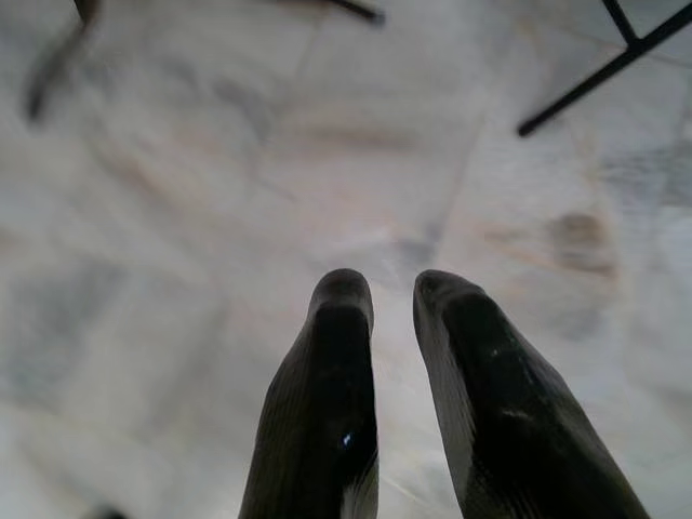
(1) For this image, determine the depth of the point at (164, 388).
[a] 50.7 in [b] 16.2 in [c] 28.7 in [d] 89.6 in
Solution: [c]
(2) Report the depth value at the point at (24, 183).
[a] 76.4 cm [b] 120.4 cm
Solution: [a]
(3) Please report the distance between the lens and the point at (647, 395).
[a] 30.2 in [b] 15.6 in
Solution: [a]
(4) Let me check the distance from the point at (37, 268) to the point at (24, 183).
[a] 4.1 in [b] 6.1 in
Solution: [b]
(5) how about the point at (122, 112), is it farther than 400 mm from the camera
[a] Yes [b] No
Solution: [a]
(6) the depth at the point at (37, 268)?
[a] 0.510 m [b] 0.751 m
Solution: [b]
